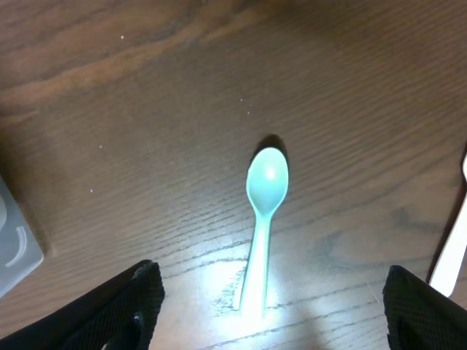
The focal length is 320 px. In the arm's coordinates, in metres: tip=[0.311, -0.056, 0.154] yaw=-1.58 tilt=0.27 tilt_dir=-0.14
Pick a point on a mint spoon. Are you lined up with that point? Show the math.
Mint spoon: at (264, 210)
Where the gripper would land: (262, 186)
Gap right in the picture ≈ 0.001 m
Gap up in the picture ≈ -0.020 m
Picture right, in the arm's axes = (cos(yaw), sin(yaw)) = (cos(-1.58), sin(-1.58)) = (-0.009, -1.000)
Picture up, in the arm's axes = (-sin(yaw), cos(yaw)) = (1.000, -0.009)
Move = gap right × picture right + gap up × picture up = 0.001 × (-0.009, -1.000) + (-0.020) × (1.000, -0.009) = (-0.020, -0.001) m
New position = tip + move = (0.311, -0.056) + (-0.020, -0.001) = (0.291, -0.057) m
Length of the move = √((-0.020)² + (-0.001)²) = 0.02002 m
Lined up (within 0.02 m)? 0.02002 ≥ 0.02, so no
